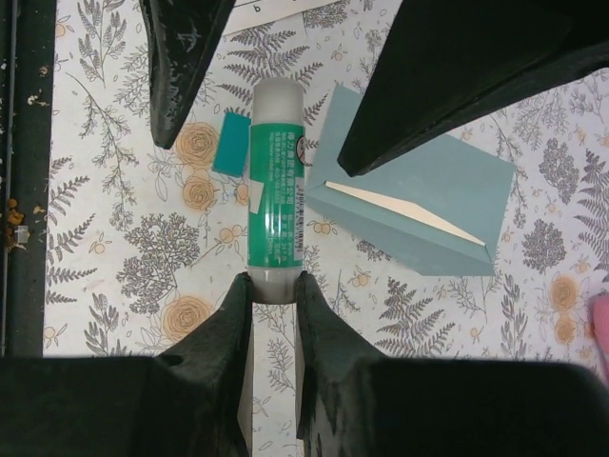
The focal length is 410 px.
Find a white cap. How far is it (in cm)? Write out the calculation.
Position in the image: (278, 102)
Edges: (254, 101), (303, 102)
Size in the image = √((303 − 254)² + (102 − 101)²) = 49 px
Actual size ≈ 1.7 cm
Depth = focal length × actual size ÷ size in the image = 410 × 1.7 ÷ 49 = 14.2 cm
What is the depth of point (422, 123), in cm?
11.6
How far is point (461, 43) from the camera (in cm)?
10.4
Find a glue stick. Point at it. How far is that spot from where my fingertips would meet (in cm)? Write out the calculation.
Where the fingertips would meet: at (275, 284), depth ≈ 14.9 cm
Glue stick: at (278, 129), depth ≈ 13.5 cm
Ahead = object depth − fingertip depth = 13.5 − 14.9 = -1.4 cm
Right of the fingertips ≈ 0.1 cm
Down from the fingertips ≈ -5.2 cm
Straight-line distance = √(ahead² + right² + down²) = √((-1.4)² + 0.1² + (-5.2)²) = 5.4 cm
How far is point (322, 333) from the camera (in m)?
0.089
